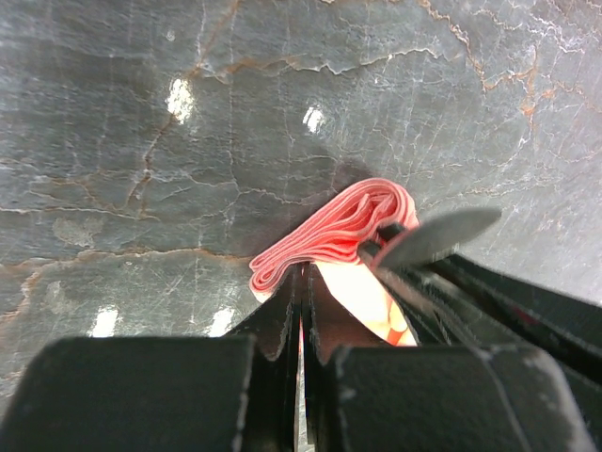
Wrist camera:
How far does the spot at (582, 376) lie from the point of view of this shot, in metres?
0.094 metres.
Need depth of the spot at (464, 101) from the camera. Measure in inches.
6.7 inches.
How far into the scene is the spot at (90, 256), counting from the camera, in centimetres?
11.3 centimetres.
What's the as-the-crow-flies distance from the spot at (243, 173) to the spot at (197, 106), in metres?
0.028 metres.
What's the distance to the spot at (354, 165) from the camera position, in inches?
6.1 inches.
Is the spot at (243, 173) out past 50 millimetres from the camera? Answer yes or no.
Yes.
